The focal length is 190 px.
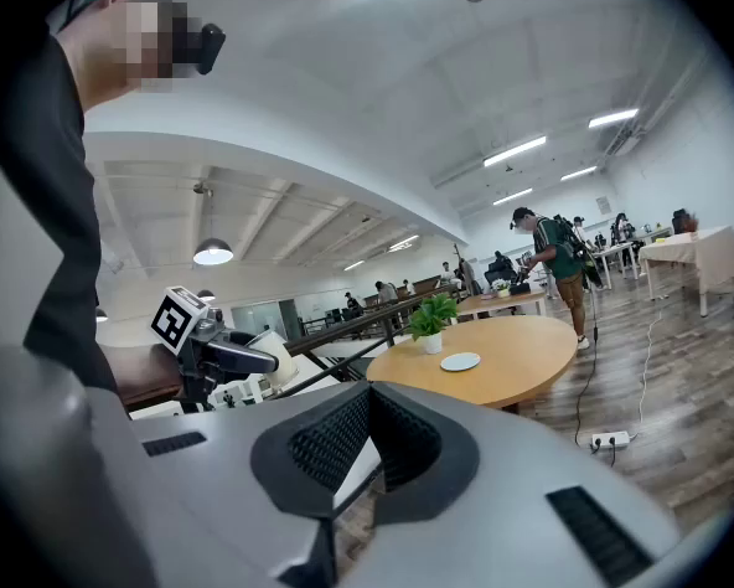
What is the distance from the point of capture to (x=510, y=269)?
2.92 metres

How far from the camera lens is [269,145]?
102.8cm

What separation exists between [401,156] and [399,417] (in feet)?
12.97

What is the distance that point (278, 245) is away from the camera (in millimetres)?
5589

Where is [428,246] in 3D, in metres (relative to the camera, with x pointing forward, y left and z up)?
(6.139, -2.101, 1.647)

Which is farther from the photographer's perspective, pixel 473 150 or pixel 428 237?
pixel 428 237

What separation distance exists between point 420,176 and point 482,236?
141.61 inches

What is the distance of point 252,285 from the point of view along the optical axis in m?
5.71

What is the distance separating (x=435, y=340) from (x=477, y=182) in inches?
220.26

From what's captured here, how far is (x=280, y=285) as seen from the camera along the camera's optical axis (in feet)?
20.77

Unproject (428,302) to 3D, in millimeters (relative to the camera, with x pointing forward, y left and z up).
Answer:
(886, -299, -39)

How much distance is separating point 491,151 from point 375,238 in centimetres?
420.8

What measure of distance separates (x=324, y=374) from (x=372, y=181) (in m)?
1.98

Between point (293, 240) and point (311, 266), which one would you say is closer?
point (293, 240)

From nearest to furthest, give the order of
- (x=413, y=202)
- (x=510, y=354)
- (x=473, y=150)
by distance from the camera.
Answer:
(x=510, y=354) → (x=413, y=202) → (x=473, y=150)

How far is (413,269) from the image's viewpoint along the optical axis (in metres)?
6.22

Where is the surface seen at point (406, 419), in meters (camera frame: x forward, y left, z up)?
(0.069, -0.016, -0.053)

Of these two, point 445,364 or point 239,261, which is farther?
point 239,261

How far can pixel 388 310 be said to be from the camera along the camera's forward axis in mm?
1541

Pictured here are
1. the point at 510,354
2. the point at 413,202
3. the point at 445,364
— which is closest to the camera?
the point at 510,354

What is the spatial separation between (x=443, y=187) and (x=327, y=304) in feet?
16.03

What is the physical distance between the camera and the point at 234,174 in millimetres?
2504

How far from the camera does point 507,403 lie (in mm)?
372
